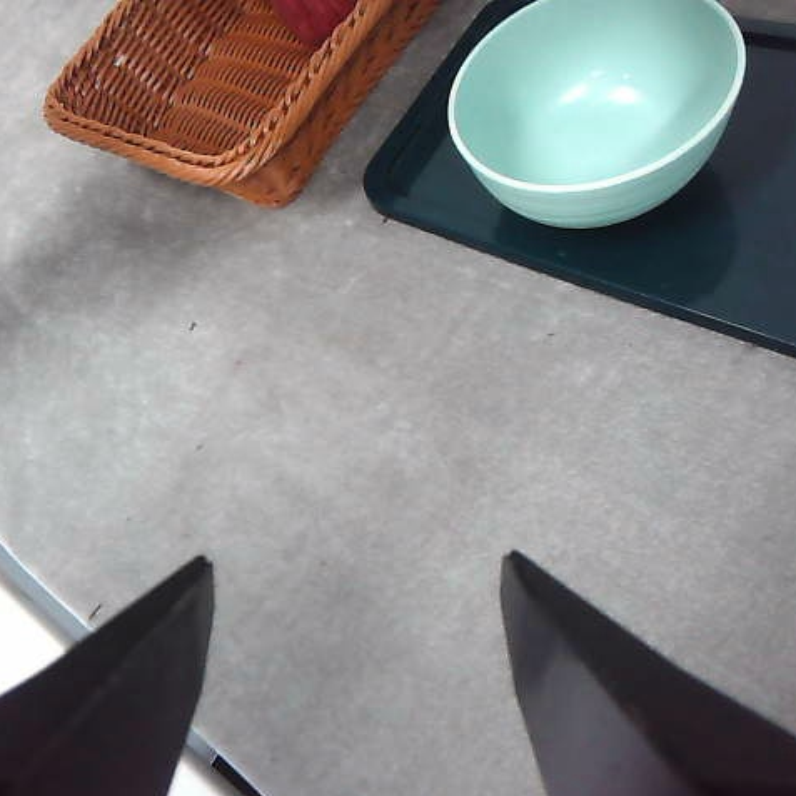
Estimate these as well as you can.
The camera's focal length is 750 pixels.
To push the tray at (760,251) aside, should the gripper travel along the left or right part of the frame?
Right.
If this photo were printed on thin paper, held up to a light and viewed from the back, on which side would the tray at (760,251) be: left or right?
Left.
